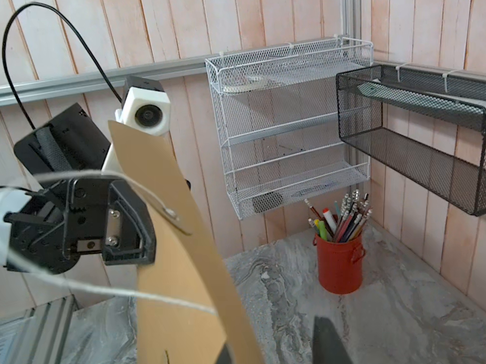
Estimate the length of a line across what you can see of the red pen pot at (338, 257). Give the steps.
Actual size ≈ 10.5 cm
Edge pixels: (339, 243), (341, 294)
Size in the image = √((341 − 339)² + (294 − 243)²) = 51 px
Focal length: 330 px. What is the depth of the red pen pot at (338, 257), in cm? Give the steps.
Distance = focal length × actual size ÷ size in the image = 330 × 10.5 ÷ 51 = 67.9 cm
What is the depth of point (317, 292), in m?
0.663
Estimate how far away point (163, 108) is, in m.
0.271
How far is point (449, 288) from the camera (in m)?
0.635
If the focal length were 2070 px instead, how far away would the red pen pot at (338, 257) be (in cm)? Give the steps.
Distance = focal length × actual size ÷ size in the image = 2070 × 10.5 ÷ 51 = 426.2 cm
